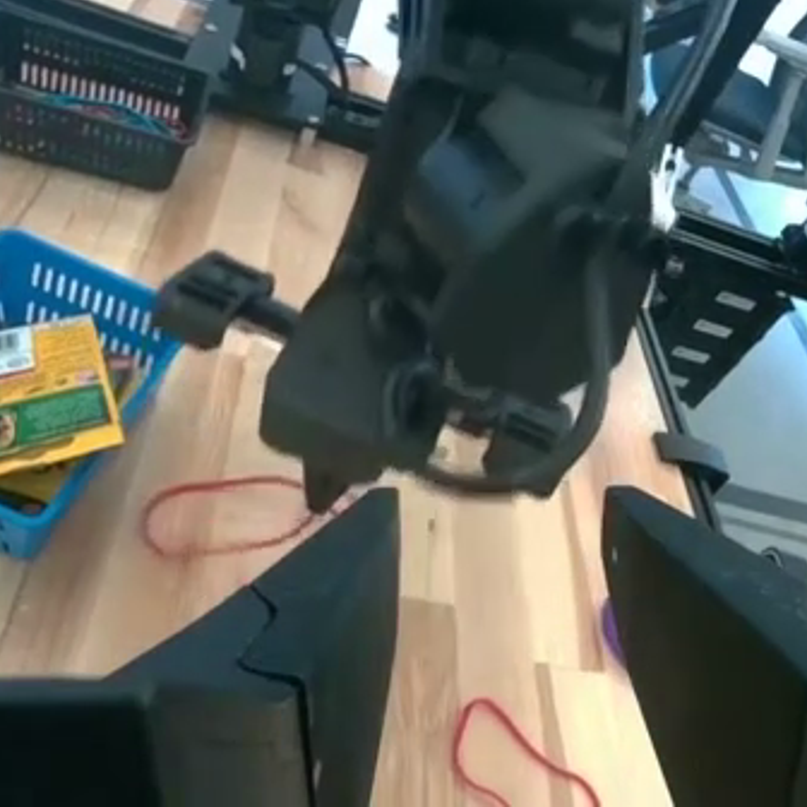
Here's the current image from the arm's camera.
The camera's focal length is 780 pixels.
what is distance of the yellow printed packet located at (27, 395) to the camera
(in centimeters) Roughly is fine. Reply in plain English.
Depth: 34 cm.

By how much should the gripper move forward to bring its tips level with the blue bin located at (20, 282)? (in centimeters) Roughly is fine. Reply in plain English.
31 cm.

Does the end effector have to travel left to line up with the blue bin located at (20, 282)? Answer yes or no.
yes

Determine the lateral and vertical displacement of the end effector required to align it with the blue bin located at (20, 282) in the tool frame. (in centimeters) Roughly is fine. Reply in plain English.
Aligning the claw with the blue bin located at (20, 282) in gripper coordinates takes 24 cm to the left and 4 cm down.

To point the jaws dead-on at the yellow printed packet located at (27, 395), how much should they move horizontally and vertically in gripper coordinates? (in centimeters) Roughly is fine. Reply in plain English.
You'd move 19 cm to the left and 7 cm down.

